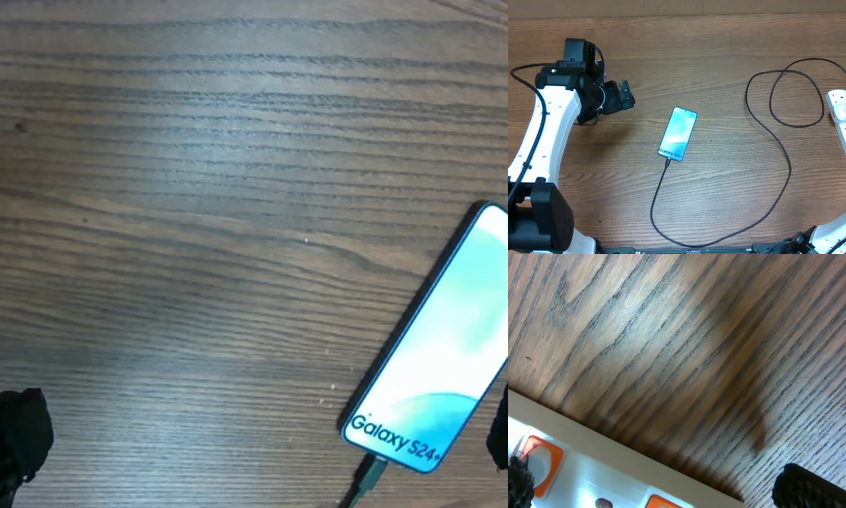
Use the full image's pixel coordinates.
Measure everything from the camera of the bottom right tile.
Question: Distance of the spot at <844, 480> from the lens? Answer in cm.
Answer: Somewhere near 11.5 centimetres.

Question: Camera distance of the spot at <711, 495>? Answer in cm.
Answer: Roughly 11.2 centimetres.

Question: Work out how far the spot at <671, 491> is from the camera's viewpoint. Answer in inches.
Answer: Approximately 4.0 inches.

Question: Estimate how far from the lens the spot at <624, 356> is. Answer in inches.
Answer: 4.2 inches or so.

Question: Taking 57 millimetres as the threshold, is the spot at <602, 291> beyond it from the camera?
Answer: yes

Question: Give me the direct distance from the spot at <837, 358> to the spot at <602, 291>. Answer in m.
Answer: It comes to 0.095 metres.

